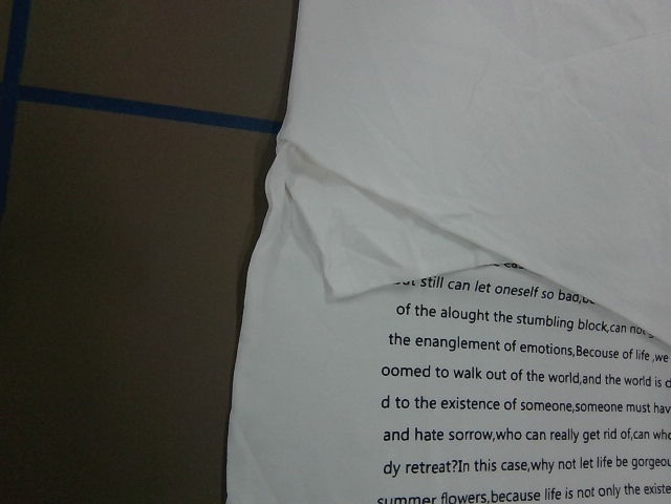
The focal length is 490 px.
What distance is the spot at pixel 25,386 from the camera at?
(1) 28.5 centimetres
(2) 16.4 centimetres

1

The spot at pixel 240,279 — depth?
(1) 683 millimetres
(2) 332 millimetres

2

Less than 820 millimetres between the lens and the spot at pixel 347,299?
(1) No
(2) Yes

2

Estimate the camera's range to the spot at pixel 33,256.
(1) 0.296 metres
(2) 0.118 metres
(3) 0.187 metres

1

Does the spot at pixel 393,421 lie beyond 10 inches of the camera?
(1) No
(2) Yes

2

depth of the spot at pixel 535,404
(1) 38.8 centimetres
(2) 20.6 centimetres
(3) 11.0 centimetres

1

